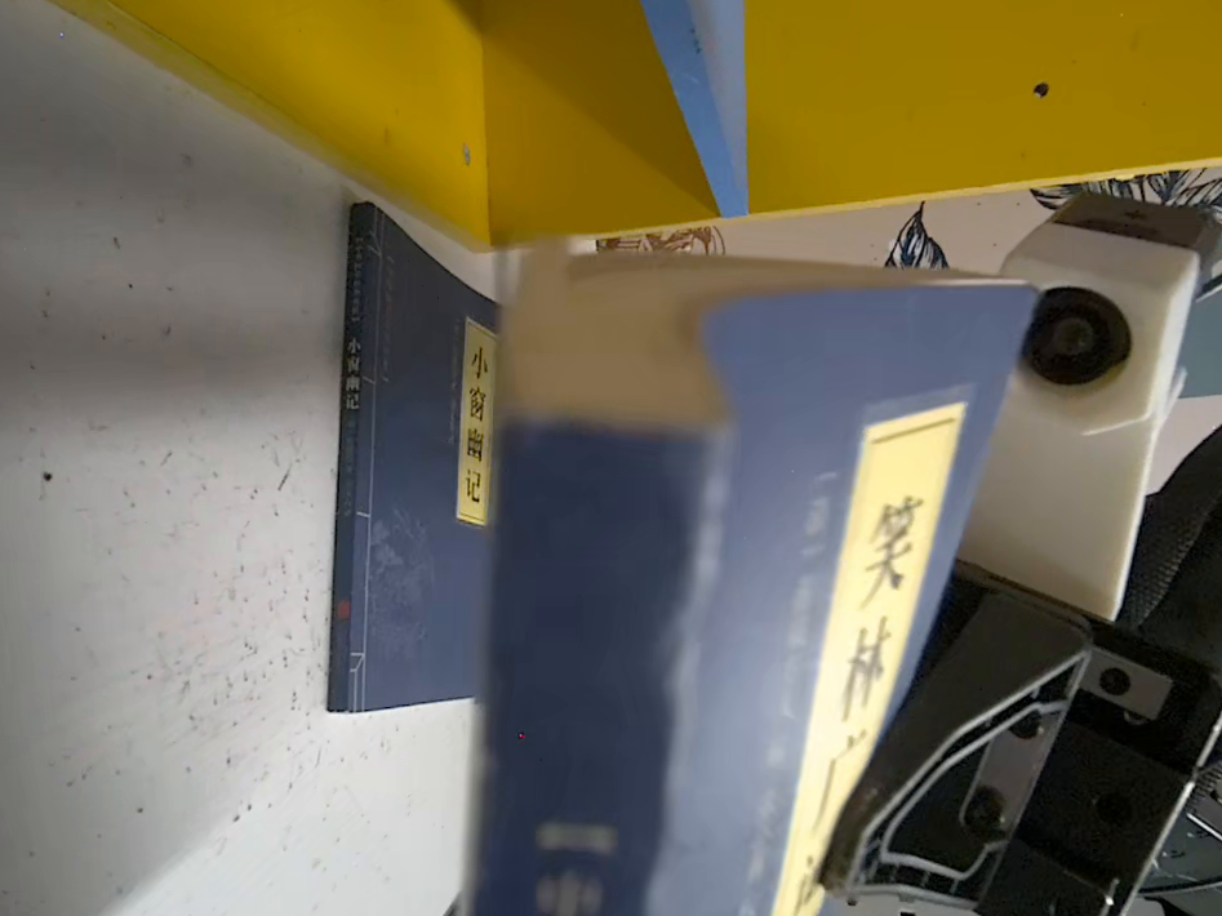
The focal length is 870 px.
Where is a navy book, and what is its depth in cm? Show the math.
Location: (410, 573)
Edge pixels: (404, 704), (425, 252)
Apparent size = √((425 − 404)² + (704 − 252)²) = 452 px
Real size ≈ 18.2 cm
Depth = focal length × real size ÷ apparent size = 870 × 18.2 ÷ 452 = 35.0 cm
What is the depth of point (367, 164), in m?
0.331
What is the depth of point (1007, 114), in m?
0.384
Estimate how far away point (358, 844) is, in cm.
33.8
